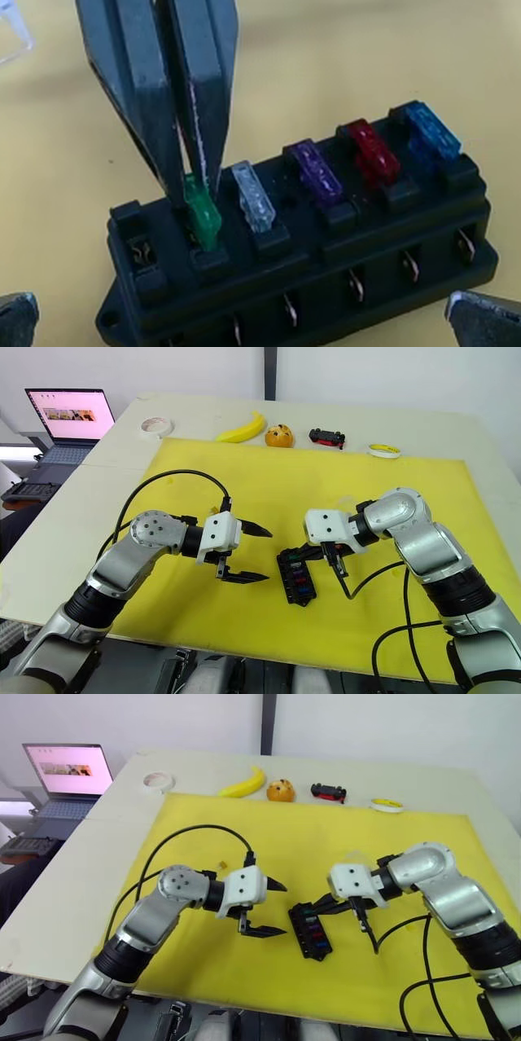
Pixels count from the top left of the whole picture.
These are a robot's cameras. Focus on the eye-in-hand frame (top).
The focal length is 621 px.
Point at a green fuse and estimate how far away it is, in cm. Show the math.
Location: (202, 220)
Opposite edges: (195, 176), (212, 250)
Apparent span = sqrt((212 - 195)^2 + (250 - 176)^2) = 76 px
Actual span: about 1.9 cm
Depth = focal length * actual span / apparent span = 621 * 1.9 / 76 = 15.5 cm
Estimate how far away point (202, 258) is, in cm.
14.6
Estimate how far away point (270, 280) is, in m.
0.149
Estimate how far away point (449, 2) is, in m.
0.236
